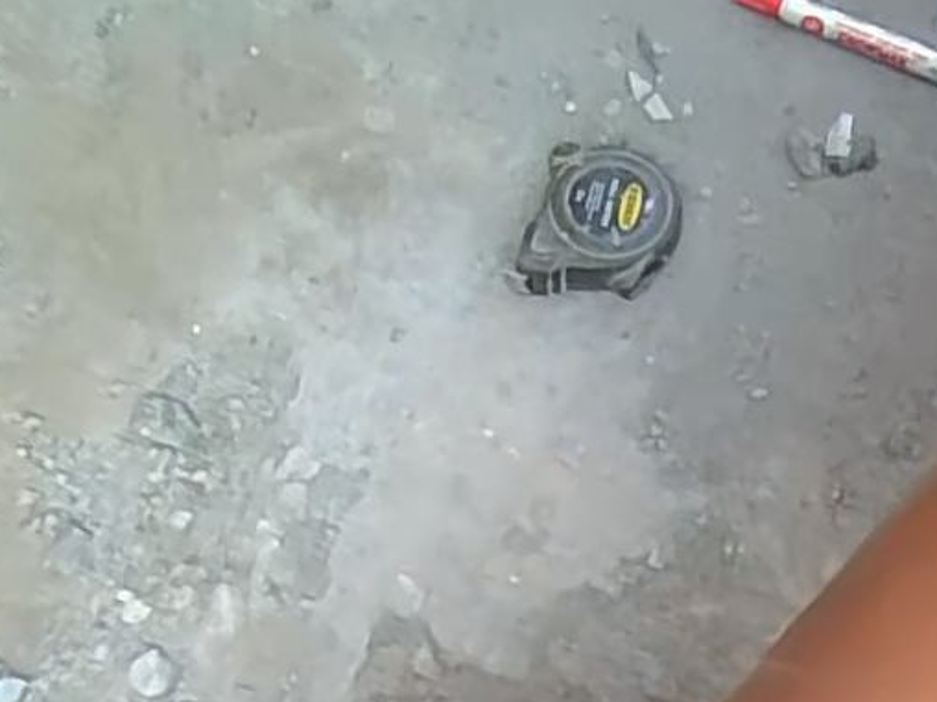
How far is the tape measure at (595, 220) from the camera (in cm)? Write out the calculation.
Opposite edges: (525, 228), (682, 227)
Real size ~ 7.7 cm
Apparent size = sqrt((682 - 525)**2 + (228 - 227)**2) = 157 px
Focal length ~ 1190 px
Depth = focal length * real size / apparent size = 1190 * 7.7 / 157 = 58.4 cm
